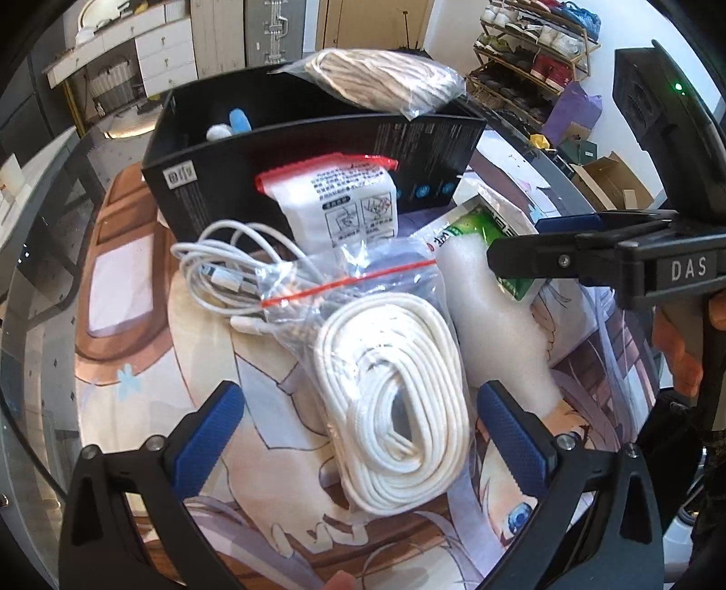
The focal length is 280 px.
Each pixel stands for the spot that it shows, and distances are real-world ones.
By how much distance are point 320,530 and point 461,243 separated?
5.74 inches

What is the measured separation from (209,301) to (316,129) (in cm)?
9.8

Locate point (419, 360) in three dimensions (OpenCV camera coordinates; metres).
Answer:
(0.021, 0.021, 0.097)

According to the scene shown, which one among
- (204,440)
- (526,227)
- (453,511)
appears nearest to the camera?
(204,440)

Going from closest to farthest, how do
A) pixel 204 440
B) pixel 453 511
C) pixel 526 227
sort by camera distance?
pixel 204 440, pixel 453 511, pixel 526 227

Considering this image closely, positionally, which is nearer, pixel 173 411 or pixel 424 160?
pixel 173 411

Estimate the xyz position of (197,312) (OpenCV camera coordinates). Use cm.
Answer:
(-8.6, 0.5, 12.8)

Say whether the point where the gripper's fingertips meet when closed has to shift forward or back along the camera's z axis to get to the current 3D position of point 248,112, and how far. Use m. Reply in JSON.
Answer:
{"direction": "forward", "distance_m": 0.032}

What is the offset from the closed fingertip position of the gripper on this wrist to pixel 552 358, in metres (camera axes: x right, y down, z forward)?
(0.121, 0.001, 0.013)

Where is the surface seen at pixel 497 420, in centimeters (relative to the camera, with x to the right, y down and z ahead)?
(5.1, 4.4, 8.9)

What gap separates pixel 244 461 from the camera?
10.0 cm

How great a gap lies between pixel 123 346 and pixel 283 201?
0.395 feet

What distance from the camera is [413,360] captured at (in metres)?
0.097

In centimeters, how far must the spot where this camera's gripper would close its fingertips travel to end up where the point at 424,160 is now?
12.2

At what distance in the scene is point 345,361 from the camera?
94mm

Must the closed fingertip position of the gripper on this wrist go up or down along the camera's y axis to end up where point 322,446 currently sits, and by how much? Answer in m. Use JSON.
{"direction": "down", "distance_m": 0.028}

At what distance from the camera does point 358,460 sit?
3.44 inches

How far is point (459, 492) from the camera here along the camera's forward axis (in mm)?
104

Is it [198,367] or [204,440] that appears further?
[198,367]

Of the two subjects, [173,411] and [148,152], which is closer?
[148,152]

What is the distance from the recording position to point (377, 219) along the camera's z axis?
123 millimetres

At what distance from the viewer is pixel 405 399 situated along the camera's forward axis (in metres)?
0.092

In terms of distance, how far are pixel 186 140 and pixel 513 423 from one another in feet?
0.791

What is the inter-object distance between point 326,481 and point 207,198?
13.5cm

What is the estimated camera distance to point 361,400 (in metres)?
0.089

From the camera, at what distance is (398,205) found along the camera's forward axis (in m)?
0.170

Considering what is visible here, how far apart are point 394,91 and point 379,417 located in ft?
0.478
